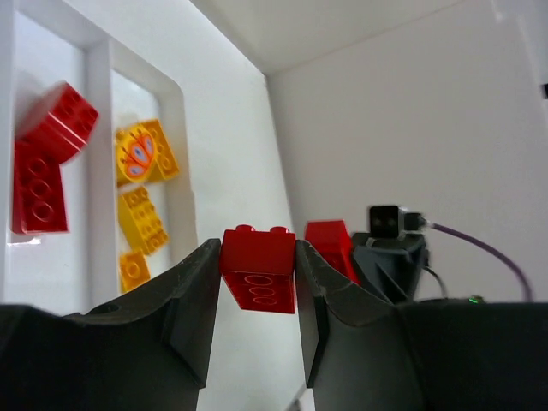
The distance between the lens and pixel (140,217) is 0.315 meters.
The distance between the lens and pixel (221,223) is 0.492 meters.
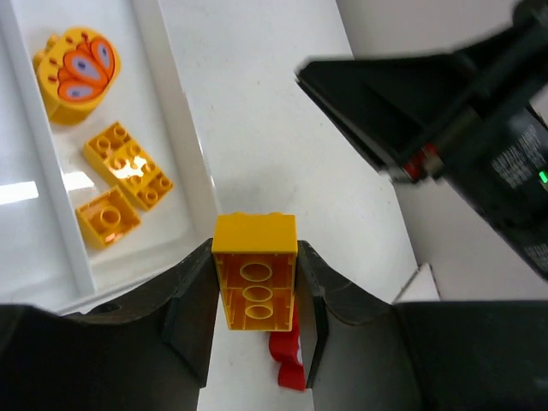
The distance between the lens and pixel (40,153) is 0.217 meters.
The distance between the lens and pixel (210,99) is 0.337 meters.
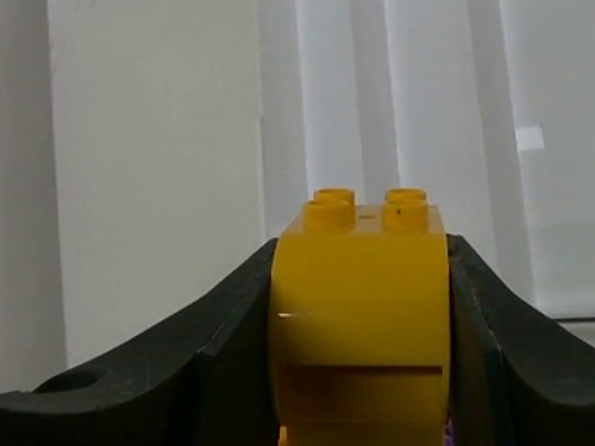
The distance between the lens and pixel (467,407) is 0.095 meters.
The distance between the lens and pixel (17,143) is 0.827 meters.
